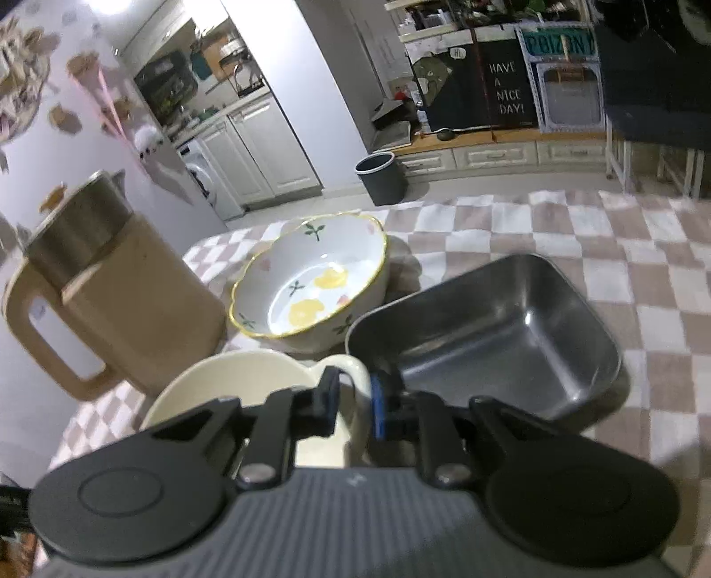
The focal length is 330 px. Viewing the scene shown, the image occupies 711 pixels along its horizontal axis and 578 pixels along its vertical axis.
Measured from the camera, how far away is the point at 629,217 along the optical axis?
211 millimetres

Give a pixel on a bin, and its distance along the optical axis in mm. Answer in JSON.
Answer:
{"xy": [381, 177], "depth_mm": 1716}

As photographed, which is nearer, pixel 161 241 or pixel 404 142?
pixel 161 241

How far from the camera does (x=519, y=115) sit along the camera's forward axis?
53.91 inches

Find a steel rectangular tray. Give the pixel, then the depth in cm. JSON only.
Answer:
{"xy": [493, 334], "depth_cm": 20.7}

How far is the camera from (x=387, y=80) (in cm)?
183.2

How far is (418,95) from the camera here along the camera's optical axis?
161.1cm

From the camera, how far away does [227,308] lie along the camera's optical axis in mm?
354

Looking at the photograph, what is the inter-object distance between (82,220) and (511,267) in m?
0.33

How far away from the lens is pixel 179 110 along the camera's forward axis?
2503 mm

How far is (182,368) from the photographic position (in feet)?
0.96

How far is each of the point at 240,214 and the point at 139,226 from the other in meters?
2.65

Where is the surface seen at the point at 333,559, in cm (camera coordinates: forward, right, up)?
(3.6, -0.3, -3.6)

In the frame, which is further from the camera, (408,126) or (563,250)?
(408,126)

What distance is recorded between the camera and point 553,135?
1.32 metres

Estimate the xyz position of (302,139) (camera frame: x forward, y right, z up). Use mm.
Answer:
(1914, -340, 1039)

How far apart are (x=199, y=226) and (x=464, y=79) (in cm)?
145.1

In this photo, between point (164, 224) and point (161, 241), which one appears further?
point (164, 224)

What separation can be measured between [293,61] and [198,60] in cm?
134.0
